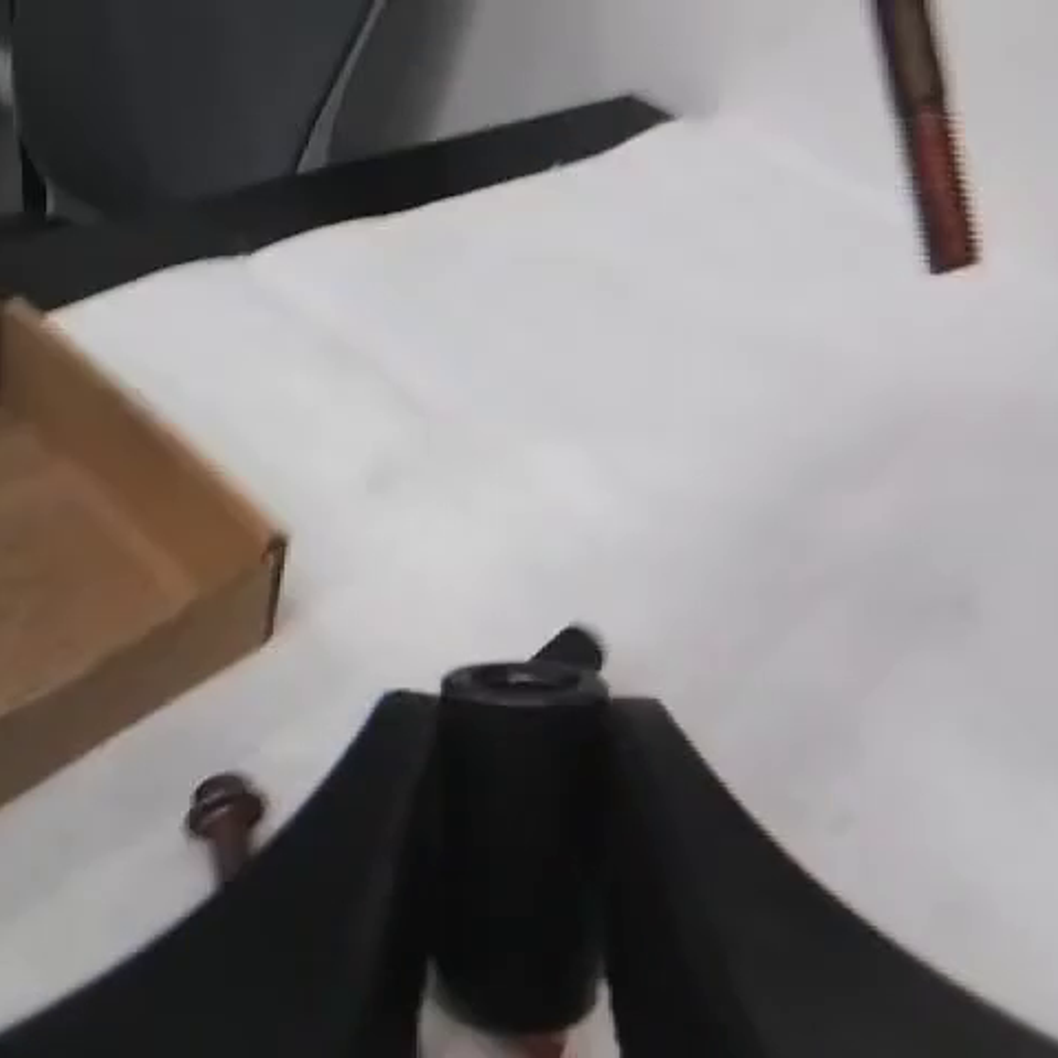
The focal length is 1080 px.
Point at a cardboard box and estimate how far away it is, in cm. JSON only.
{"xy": [91, 686], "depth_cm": 28.3}
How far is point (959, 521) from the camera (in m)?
0.448
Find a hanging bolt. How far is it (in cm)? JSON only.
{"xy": [926, 155], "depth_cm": 18.2}
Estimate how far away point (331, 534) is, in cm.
38.1
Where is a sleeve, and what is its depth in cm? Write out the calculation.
Location: (519, 847)
Opposite edges: (439, 832), (605, 832)
Size in the image = 605 - 439 = 166 px
True size ≈ 1.6 cm
Distance = focal length · true size / size in the image = 1080 · 1.6 / 166 = 10.4 cm
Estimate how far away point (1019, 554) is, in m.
0.438
